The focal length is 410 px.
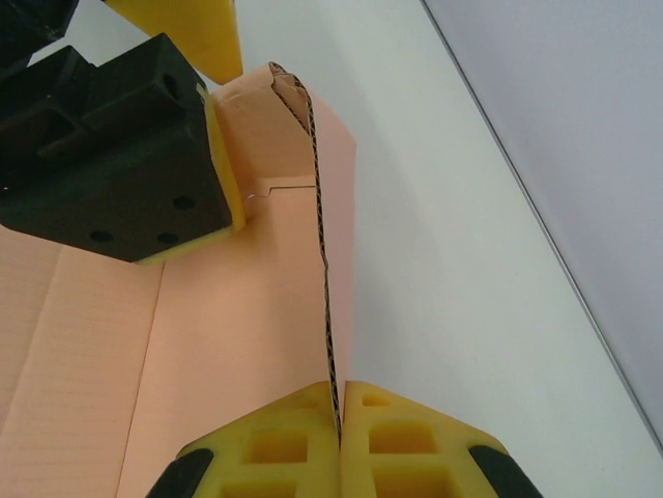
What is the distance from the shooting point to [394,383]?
262mm

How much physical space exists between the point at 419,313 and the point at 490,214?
0.499ft

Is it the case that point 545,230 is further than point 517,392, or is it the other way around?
point 545,230

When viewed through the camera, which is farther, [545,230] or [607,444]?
[545,230]

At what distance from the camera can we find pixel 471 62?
474mm

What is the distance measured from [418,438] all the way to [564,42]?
0.460 metres

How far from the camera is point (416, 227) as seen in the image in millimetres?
329

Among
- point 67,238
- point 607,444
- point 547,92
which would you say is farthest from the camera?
point 547,92

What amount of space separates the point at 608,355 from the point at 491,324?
6.71 inches

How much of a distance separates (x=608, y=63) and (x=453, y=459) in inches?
17.61

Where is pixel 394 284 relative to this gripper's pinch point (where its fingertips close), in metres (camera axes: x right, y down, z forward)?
(0.043, -0.009, 0.200)

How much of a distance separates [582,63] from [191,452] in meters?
0.474

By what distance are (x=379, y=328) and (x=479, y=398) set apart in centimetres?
9.7

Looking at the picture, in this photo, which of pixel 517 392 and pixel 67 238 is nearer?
pixel 67 238

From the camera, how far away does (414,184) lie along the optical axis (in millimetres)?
348

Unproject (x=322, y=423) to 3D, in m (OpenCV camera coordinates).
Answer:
(-0.002, 0.031, 0.072)

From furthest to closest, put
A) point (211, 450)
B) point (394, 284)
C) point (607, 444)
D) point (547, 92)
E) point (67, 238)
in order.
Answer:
point (547, 92) > point (607, 444) > point (394, 284) > point (67, 238) > point (211, 450)

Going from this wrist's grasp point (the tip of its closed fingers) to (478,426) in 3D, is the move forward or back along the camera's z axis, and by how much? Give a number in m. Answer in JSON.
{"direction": "forward", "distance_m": 0.191}

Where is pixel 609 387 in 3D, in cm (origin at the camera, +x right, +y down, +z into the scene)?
(26.5, 13.4, 38.4)

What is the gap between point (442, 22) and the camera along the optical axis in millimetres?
490

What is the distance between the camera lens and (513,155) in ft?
1.522

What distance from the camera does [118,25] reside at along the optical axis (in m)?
0.254

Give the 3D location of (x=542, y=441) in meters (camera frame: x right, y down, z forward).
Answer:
(0.162, 0.150, 0.312)

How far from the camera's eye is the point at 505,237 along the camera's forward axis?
0.387 meters

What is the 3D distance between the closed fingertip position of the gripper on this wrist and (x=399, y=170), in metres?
0.276

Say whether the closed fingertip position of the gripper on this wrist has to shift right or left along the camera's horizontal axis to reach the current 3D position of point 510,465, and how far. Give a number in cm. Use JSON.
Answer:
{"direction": "right", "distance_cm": 2.5}

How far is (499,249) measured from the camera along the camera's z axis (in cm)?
37.6
